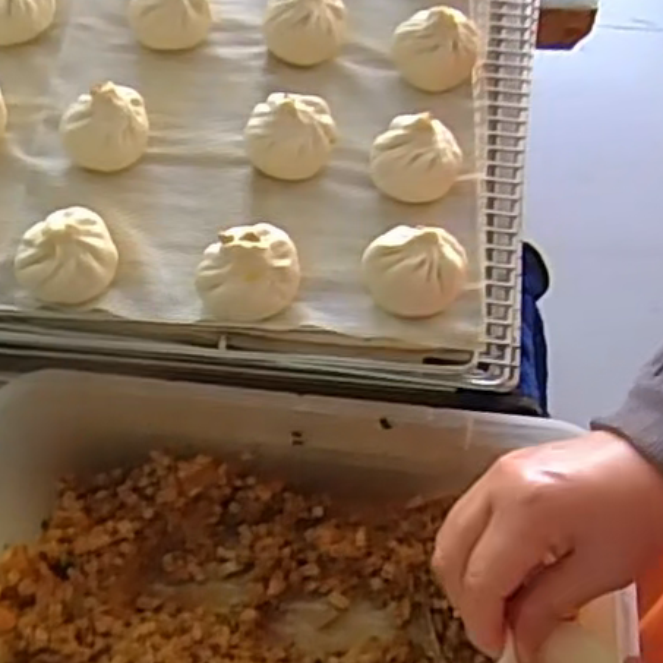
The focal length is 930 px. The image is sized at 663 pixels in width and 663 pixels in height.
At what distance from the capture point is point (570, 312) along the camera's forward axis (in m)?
1.702

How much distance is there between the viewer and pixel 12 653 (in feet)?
1.900

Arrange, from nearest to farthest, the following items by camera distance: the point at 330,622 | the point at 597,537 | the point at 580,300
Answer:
the point at 597,537 → the point at 330,622 → the point at 580,300

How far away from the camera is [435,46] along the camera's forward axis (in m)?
0.624

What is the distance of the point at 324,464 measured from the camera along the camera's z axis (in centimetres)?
61.7

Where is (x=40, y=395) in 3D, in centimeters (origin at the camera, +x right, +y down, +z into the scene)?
(-17.7, 3.9, 56.9)

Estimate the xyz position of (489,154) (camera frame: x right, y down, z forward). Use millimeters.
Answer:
(109, -122, 636)

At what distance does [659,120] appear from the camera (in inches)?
73.18

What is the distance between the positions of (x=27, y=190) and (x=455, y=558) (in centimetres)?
37.1

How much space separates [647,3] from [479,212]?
1.646 m

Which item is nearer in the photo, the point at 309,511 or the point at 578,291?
the point at 309,511

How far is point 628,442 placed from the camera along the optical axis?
0.414m

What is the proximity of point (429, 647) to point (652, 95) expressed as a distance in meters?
1.577

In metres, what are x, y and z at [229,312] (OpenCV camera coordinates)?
(-0.060, -0.011, 0.546)

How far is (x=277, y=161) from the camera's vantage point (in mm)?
595

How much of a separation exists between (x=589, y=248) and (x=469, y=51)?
1.174 m

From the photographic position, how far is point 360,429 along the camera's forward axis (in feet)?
1.877

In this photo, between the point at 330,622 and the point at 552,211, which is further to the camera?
the point at 552,211

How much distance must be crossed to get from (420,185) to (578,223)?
49.41 inches

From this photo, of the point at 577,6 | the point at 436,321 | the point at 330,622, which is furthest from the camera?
the point at 577,6

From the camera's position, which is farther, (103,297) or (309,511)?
(309,511)

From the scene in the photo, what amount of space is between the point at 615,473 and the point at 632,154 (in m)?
1.559

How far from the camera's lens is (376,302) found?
55.8 cm
